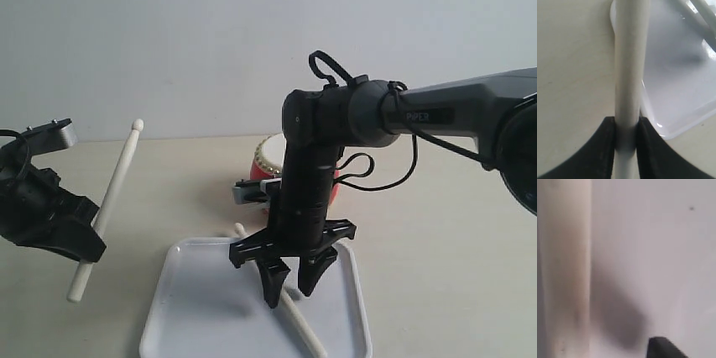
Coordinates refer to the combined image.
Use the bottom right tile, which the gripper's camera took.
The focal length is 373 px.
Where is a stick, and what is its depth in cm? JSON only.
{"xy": [566, 246], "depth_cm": 11.0}
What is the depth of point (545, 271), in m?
0.118
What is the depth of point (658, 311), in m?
0.119
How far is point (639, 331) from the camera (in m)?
0.125
